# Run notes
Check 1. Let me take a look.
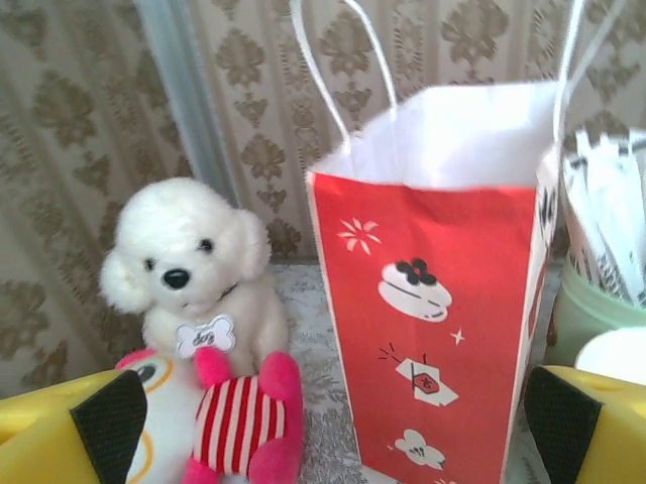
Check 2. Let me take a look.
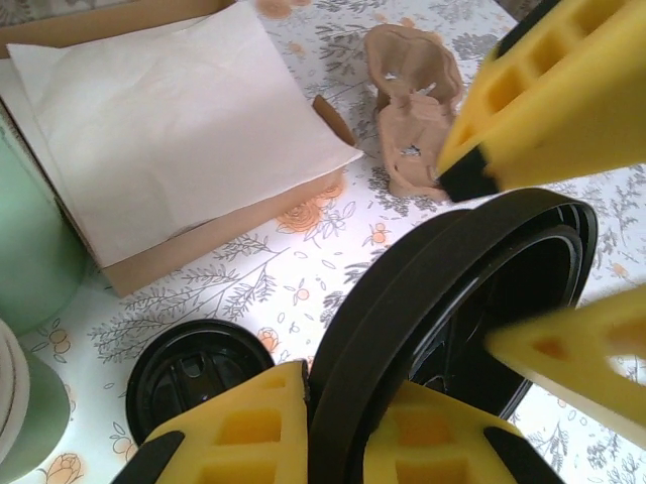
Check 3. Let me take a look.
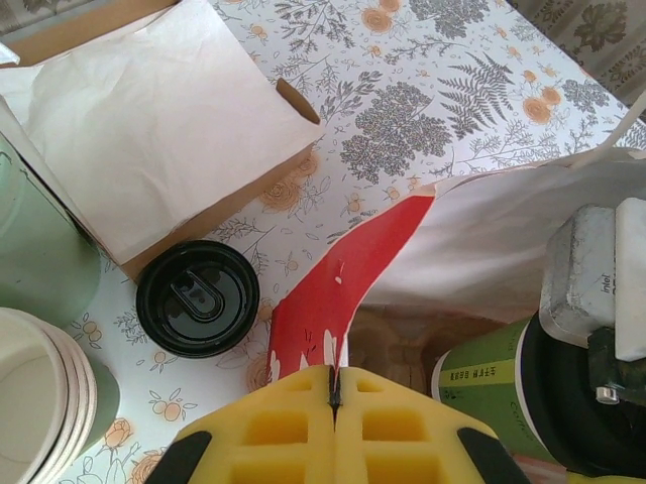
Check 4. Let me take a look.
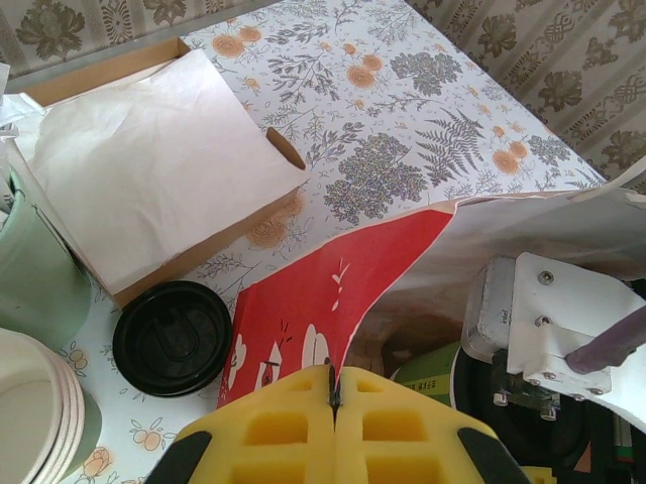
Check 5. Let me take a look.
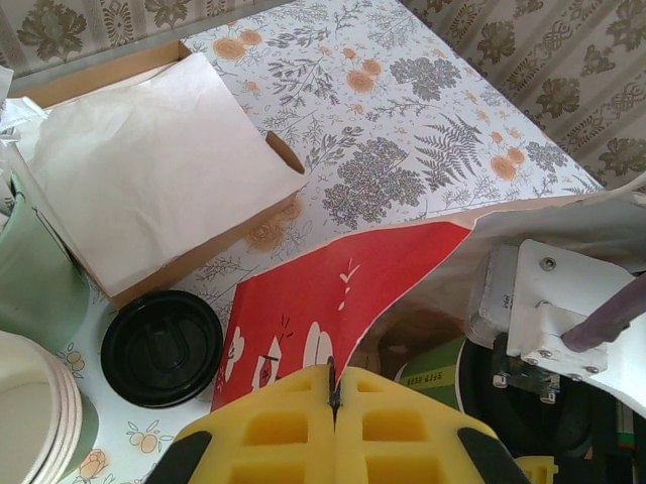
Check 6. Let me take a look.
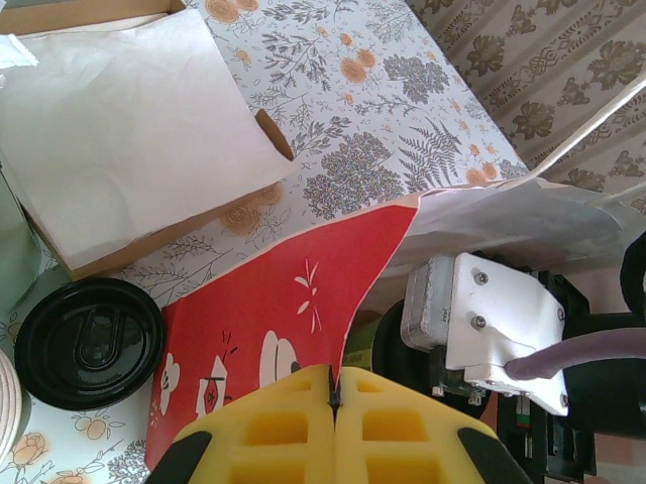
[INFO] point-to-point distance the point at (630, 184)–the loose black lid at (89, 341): 75.5 cm
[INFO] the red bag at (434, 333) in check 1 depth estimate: 21.7 cm
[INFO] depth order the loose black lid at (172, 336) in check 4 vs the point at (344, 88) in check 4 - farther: the point at (344, 88) in check 4
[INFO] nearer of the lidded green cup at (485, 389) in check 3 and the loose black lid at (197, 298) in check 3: the lidded green cup
